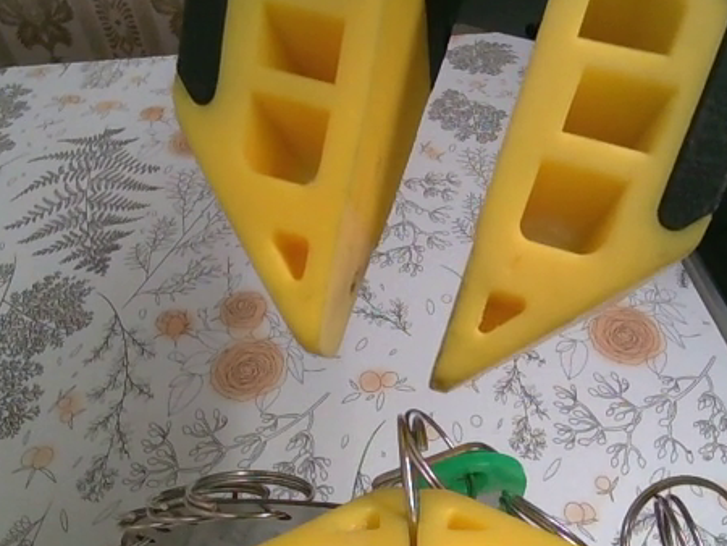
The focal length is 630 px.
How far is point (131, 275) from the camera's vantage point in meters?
0.39

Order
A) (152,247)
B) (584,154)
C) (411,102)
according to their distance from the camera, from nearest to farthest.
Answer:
(584,154) → (411,102) → (152,247)

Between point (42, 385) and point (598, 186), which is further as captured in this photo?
point (42, 385)

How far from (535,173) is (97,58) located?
65.3 centimetres

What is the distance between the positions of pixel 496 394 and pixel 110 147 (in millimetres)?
342

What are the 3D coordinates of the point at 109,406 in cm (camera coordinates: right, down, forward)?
(-12.8, 6.8, 32.4)

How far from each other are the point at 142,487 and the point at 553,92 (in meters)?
0.28

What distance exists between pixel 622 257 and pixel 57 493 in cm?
29.7

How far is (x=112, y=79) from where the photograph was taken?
0.55m

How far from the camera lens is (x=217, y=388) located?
0.33m

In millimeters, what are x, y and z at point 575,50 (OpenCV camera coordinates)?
(24, -25, 71)

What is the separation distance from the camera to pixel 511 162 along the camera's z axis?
74 millimetres

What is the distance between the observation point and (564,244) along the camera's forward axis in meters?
0.09

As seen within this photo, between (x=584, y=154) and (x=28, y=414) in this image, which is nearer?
(x=584, y=154)

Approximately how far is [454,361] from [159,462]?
258 millimetres

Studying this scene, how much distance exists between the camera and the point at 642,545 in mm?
256

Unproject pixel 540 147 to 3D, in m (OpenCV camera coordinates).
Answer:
(0.021, -0.015, 0.073)

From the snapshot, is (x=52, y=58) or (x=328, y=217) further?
(x=52, y=58)

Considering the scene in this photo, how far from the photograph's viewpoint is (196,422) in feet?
1.03

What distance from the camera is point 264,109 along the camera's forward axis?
0.08 m

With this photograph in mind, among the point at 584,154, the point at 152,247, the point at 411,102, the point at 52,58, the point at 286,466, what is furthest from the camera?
the point at 52,58

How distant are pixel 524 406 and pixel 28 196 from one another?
360 mm

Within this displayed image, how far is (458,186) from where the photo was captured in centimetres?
42.4
